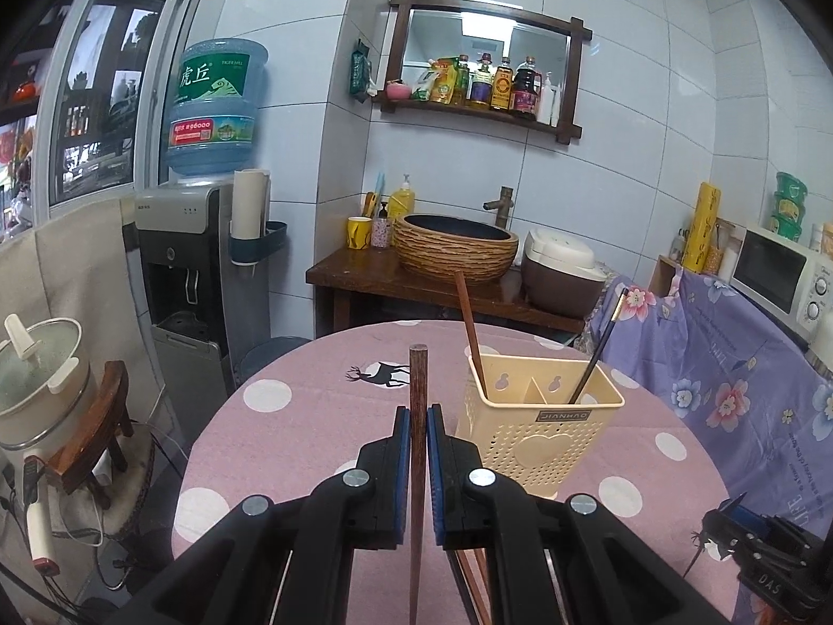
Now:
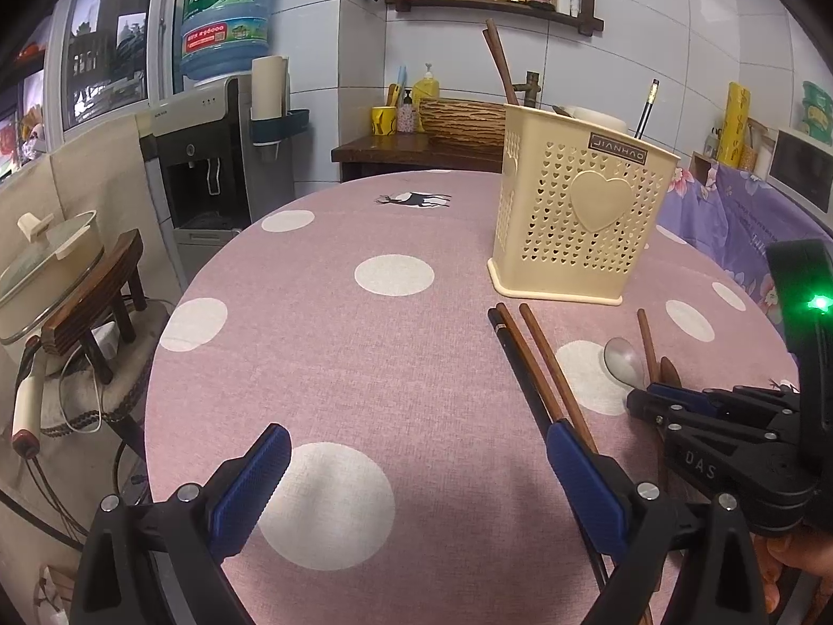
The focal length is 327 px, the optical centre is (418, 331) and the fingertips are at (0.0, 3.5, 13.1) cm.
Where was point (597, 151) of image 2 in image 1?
[543, 421]
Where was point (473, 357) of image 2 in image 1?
[427, 566]
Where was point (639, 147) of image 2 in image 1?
[583, 410]
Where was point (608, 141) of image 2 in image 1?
[554, 413]
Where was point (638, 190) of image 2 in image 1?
[577, 436]
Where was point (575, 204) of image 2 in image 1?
[518, 456]
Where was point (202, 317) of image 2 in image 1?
[207, 510]
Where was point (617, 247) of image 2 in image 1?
[553, 470]
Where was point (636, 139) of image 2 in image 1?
[583, 392]
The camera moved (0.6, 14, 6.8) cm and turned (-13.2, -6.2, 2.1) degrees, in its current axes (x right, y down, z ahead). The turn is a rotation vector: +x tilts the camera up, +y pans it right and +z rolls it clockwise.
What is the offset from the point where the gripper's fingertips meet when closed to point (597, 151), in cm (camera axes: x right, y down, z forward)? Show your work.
Match in image 1: (543, 421)
Lens distortion: too large to triangulate
Estimated depth ≈ 18.0 cm
Right of the camera ≈ 12.7 cm
Down from the camera ≈ -12.9 cm
Offset = (right, down, depth) − fingertips = (12.7, -12.9, 18.0) − (0.0, 3.5, 13.1) = (12.7, -16.4, 4.9) cm
Between the fingers? no
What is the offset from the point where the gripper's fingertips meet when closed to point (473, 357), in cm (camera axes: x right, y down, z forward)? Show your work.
Match in image 1: (427, 566)
Lens distortion: too large to triangulate
Estimated depth ≈ 21.9 cm
Right of the camera = (x − centre x) × depth / focal length = (473 − 418) × 21.9 / 327 = 3.7 cm
Down from the camera = (y − centre y) × depth / focal length = (357 − 331) × 21.9 / 327 = 1.7 cm
Offset = (right, down, depth) − fingertips = (3.7, 1.7, 21.9) − (0.0, 3.5, 13.1) = (3.7, -1.8, 8.8) cm
Between the fingers? no
